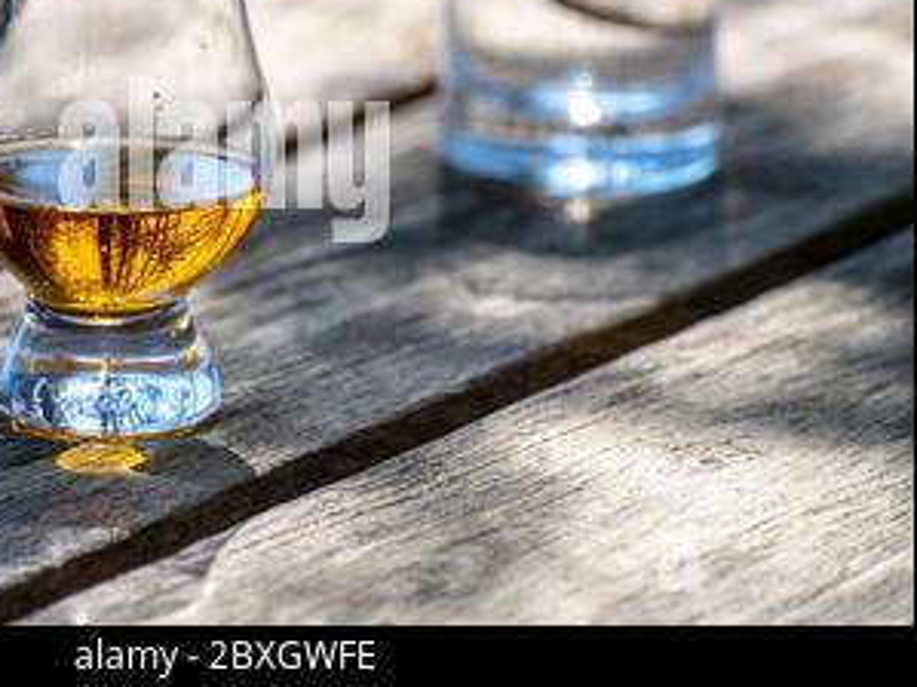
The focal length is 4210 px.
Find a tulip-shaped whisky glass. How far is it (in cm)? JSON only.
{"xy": [111, 121], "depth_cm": 84.1}
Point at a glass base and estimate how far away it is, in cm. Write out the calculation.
Location: (590, 164)
Endpoints: (452, 164), (719, 161)
Span in the image = sqrt((719 - 452)^2 + (164 - 161)^2) = 267 px
Actual span ≈ 6.3 cm
Distance from the camera = focal length * actual span / span in the image = 4210 * 6.3 / 267 = 99.3 cm
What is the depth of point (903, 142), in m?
1.015
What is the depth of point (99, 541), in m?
0.786
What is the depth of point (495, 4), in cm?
101.3
